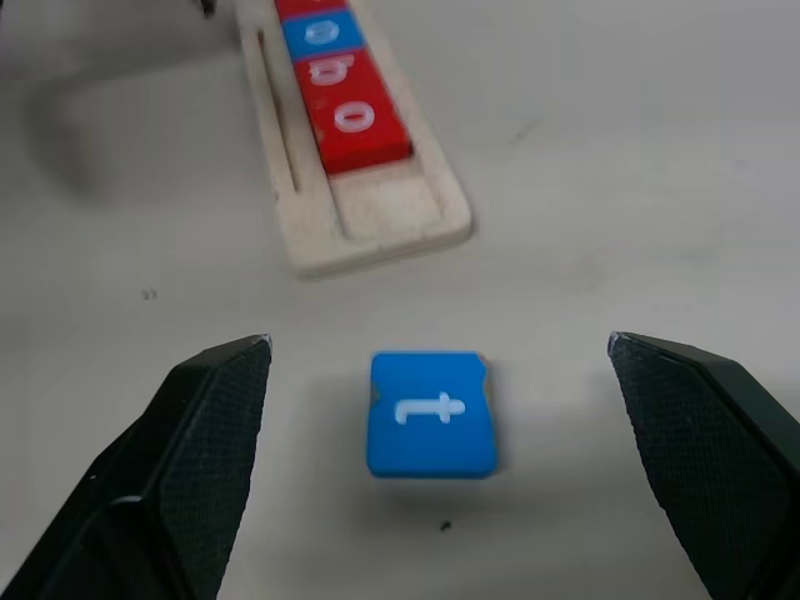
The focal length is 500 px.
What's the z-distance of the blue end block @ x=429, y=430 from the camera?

About 111 mm

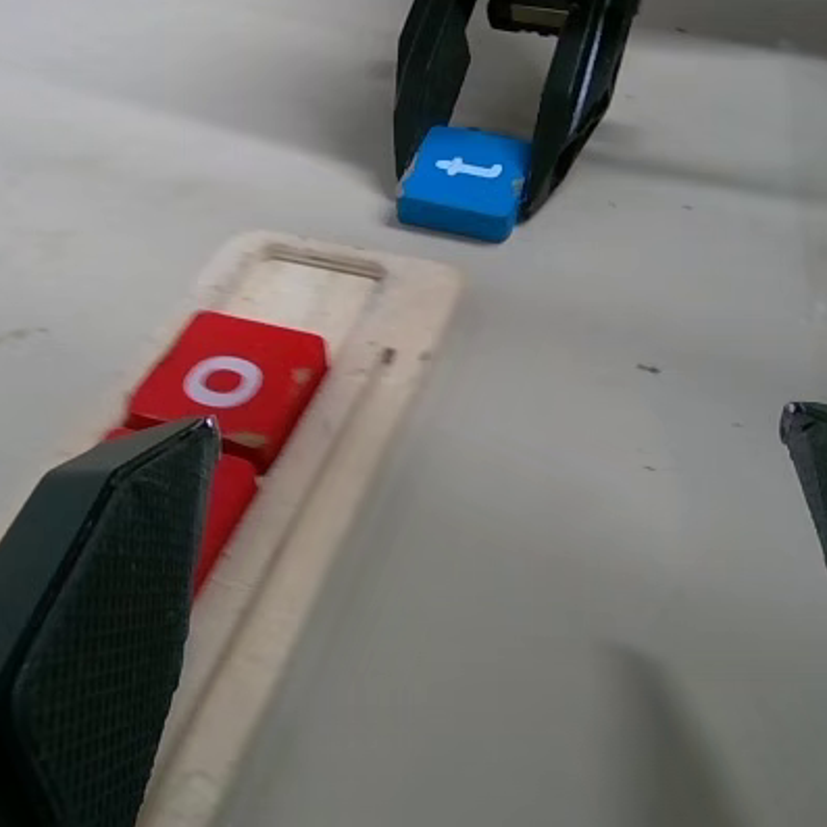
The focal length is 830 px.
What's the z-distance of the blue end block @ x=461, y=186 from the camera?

About 213 mm

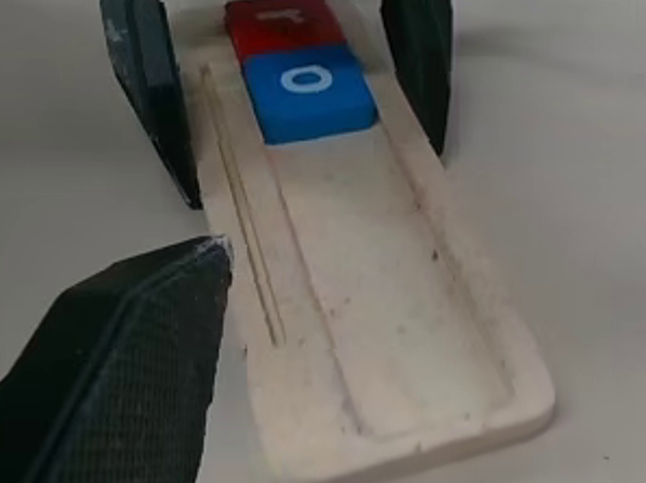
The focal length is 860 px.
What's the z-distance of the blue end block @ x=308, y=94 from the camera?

About 229 mm

